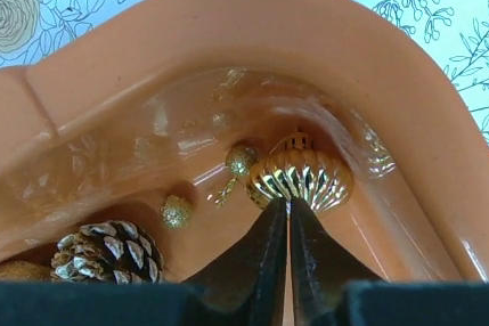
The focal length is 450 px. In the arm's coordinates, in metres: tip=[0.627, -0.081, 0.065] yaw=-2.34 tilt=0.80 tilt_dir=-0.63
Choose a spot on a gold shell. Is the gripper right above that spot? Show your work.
Gold shell: at (310, 176)
Where the gripper would land: (285, 211)
Error right in the image ≈ 0.009 m
Error up in the image ≈ 0.011 m
Image right, in the arm's axes = (cos(yaw), sin(yaw)) = (cos(-2.34), sin(-2.34)) = (-0.696, -0.718)
Image up, in the arm's axes = (-sin(yaw), cos(yaw)) = (0.718, -0.696)
Move = error right * image right + error up * image up = 0.009 * (-0.696, -0.718) + 0.011 * (0.718, -0.696) = (0.002, -0.014) m
New position = tip + move = (0.627, -0.081) + (0.002, -0.014) = (0.629, -0.095) m
Length of the move = sqrt(0.002^2 + (-0.014)^2) = 0.014 m
Lined up (within 0.02 m)? 0.014 < 0.02, so yes
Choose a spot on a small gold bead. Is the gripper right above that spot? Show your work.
Small gold bead: at (176, 211)
Where the gripper would land: (285, 211)
Error right in the image ≈ -0.049 m
Error up in the image ≈ -0.007 m
Image right, in the arm's axes = (cos(yaw), sin(yaw)) = (cos(-2.34), sin(-2.34)) = (-0.696, -0.718)
Image up, in the arm's axes = (-sin(yaw), cos(yaw)) = (0.718, -0.696)
Move = error right * image right + error up * image up = -0.049 * (-0.696, -0.718) + (-0.007) * (0.718, -0.696) = (0.029, 0.040) m
New position = tip + move = (0.627, -0.081) + (0.029, 0.040) = (0.656, -0.041) m
Length of the move = sqrt(0.029^2 + 0.040^2) = 0.049 m
Lined up (within 0.02 m)? 0.049 >= 0.02, so no
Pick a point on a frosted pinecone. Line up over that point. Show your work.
Frosted pinecone: at (115, 251)
Where the gripper would land: (285, 211)
Error right in the image ≈ -0.071 m
Error up in the image ≈ -0.021 m
Image right, in the arm's axes = (cos(yaw), sin(yaw)) = (cos(-2.34), sin(-2.34)) = (-0.696, -0.718)
Image up, in the arm's axes = (-sin(yaw), cos(yaw)) = (0.718, -0.696)
Move = error right * image right + error up * image up = -0.071 * (-0.696, -0.718) + (-0.021) * (0.718, -0.696) = (0.034, 0.066) m
New position = tip + move = (0.627, -0.081) + (0.034, 0.066) = (0.661, -0.015) m
Length of the move = sqrt(0.034^2 + 0.066^2) = 0.074 m
Lined up before moving (within 0.02 m)? 0.074 >= 0.02, so no
